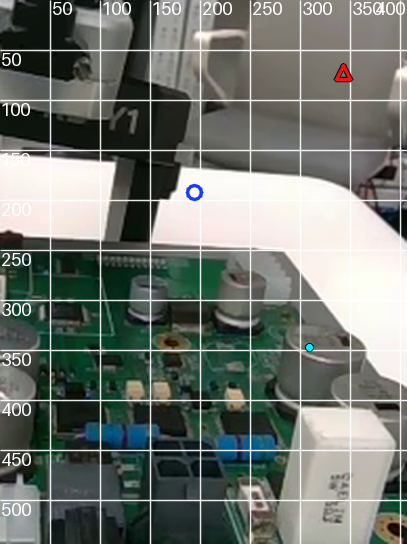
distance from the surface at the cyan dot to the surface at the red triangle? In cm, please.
196.0

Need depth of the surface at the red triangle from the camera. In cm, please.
205.2

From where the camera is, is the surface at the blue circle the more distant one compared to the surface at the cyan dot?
yes

